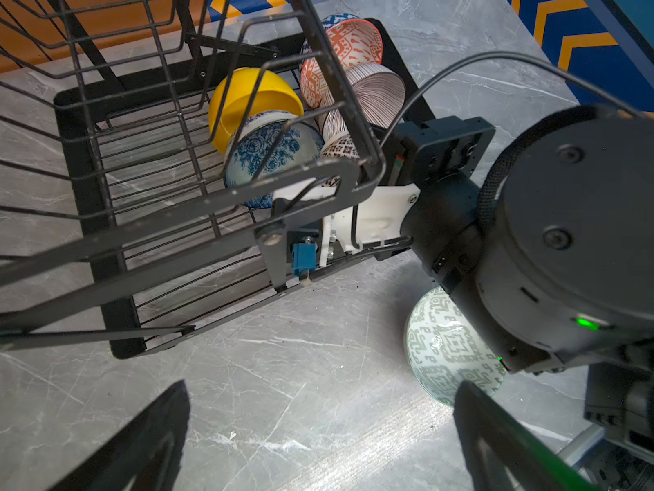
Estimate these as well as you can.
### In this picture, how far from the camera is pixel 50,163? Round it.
about 0.34 m

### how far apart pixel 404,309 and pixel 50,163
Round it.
about 0.48 m

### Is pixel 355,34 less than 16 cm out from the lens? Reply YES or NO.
NO

